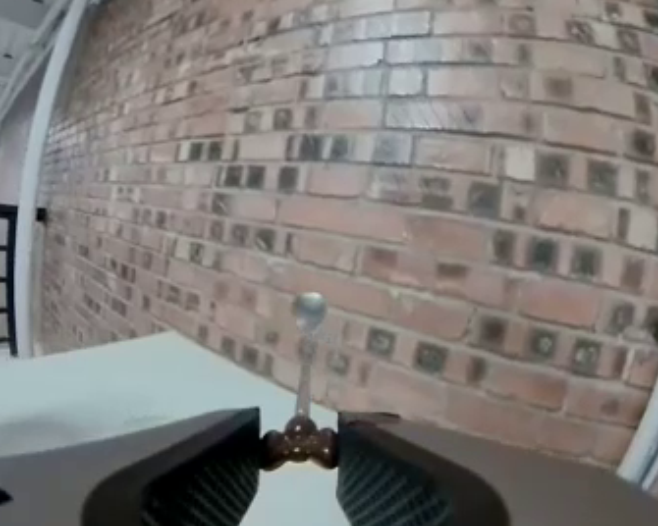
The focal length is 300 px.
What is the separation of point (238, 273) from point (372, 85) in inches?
17.43

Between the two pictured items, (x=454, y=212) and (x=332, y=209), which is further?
(x=332, y=209)

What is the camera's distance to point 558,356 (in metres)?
0.357

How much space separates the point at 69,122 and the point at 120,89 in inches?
25.10

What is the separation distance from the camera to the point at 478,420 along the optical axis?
1.312 feet

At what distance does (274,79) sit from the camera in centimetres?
56.2

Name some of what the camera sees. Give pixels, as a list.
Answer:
- spoon (307, 356)

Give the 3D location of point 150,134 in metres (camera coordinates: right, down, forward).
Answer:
(-0.530, -0.393, 0.755)

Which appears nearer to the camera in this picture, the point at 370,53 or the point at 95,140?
the point at 370,53

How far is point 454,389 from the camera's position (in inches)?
16.44

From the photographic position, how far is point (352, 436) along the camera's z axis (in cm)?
9.4

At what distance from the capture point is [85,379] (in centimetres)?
38.0

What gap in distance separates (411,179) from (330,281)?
0.213m

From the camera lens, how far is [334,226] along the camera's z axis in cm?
50.4

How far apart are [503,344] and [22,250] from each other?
1948mm

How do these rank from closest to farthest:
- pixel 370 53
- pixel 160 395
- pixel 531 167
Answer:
1. pixel 531 167
2. pixel 160 395
3. pixel 370 53

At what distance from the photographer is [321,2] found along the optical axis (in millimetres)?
514

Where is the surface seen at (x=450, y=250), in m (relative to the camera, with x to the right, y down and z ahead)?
(0.180, -0.019, 0.426)
